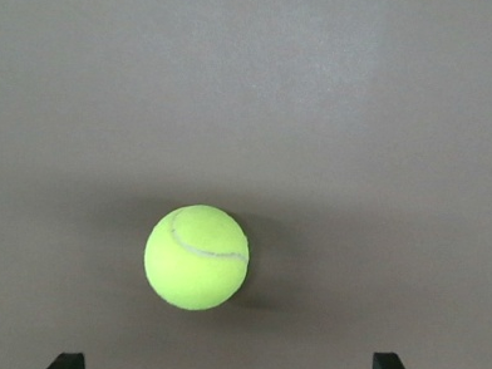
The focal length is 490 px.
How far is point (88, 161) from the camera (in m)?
0.339
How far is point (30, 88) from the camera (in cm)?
33.2
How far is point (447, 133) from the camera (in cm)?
34.0
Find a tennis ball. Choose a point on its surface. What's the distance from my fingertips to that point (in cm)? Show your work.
Where the fingertips would meet: pixel (230, 361), depth ≈ 16.4 cm
Tennis ball: pixel (197, 247), depth ≈ 28.9 cm
Ahead = object depth - fingertip depth = 28.9 - 16.4 = 12.5 cm
Right of the fingertips ≈ -2.7 cm
Down from the fingertips ≈ -2.0 cm
Straight-line distance = √(ahead² + right² + down²) = √(12.5² + (-2.7)² + (-2.0)²) = 12.9 cm
